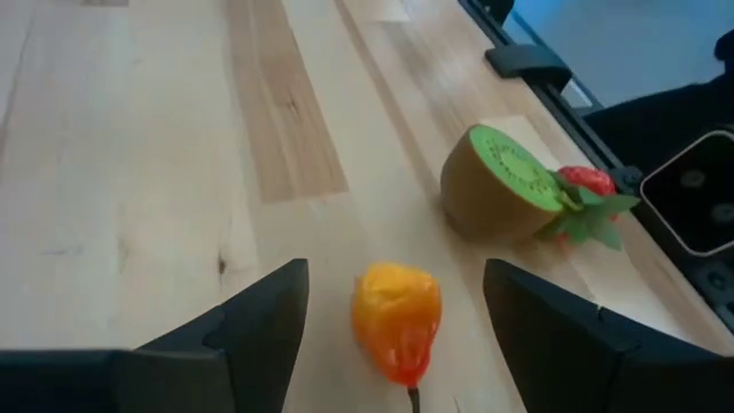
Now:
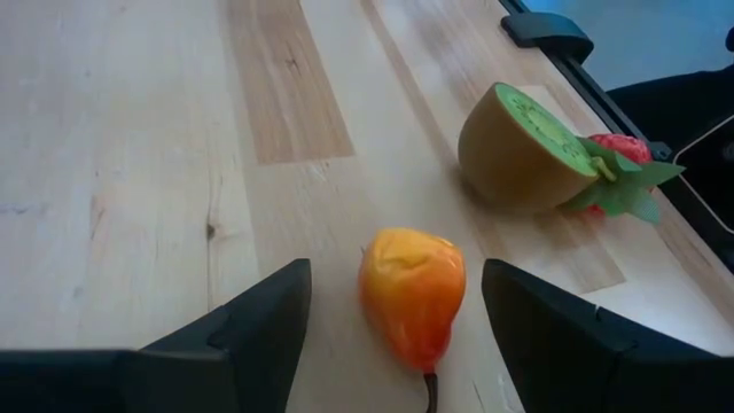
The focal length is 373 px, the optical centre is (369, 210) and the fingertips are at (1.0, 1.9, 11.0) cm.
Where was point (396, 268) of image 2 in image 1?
[381, 300]
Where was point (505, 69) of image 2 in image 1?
[488, 100]
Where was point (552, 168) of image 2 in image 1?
[517, 204]
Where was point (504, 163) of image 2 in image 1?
[477, 200]
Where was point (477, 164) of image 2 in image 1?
[455, 200]
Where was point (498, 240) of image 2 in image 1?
[477, 266]
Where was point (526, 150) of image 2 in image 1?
[495, 190]
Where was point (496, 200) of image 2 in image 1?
[474, 230]
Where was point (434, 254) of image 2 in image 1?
[414, 286]
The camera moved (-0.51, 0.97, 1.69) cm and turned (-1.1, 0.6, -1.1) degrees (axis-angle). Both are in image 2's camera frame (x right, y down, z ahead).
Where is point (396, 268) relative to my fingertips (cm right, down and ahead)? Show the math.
In image 1: (381, 300)
Lens distortion: small
Without the rotation = (381, 300) rotated by (1.1, -0.6, 1.1) degrees = (375, 293)
Shift in y = 293 - 268 = 25 px
Pixels from centre = 293 - 210 = 83 px
Depth = (focal length × move down - pixels from centre × move ahead) / shift = (373 × 0.97 - 83 × 1.69) / 25 = (361.81 - 140.27) / 25 = 221.54 / 25 = 8.9 cm
Right of the camera = (x - centre x) × depth / focal length = (396 - 369) × 8.9 / 373 = 0.6 cm
Down from the camera = (y - centre y) × depth / focal length = (268 - 210) × 8.9 / 373 = 1.4 cm
From the fingertips = (right, down, depth) - fingertips = (0.6, 1.4, 8.9) - (1.0, 1.9, 11.0) = (-0.4, -0.5, -2.1) cm
Would closing now pinch that exact spot? maybe
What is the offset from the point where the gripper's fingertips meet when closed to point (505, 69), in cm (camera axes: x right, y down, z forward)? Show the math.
In image 1: (488, 100)
Lens distortion: small
Without the rotation = (488, 100) rotated by (1.1, -0.6, 1.1) degrees = (487, 95)
Shift in y = 95 - 69 = 26 px
Pixels from centre = 95 - 210 = -115 px
Depth = (focal length × move down - pixels from centre × move ahead) / shift = (373 × 0.97 - (-115) × 1.69) / 26 = (361.81 - (-194.35)) / 26 = 556.16 / 26 = 21.4 cm
Right of the camera = (x - centre x) × depth / focal length = (505 - 369) × 21.4 / 373 = 7.8 cm
Down from the camera = (y - centre y) × depth / focal length = (69 - 210) × 21.4 / 373 = -8.1 cm
From the fingertips = (right, down, depth) - fingertips = (7.8, -8.1, 21.4) - (1.0, 1.9, 11.0) = (6.8, -10.0, 10.4) cm
Would closing now pinch that exact spot? no
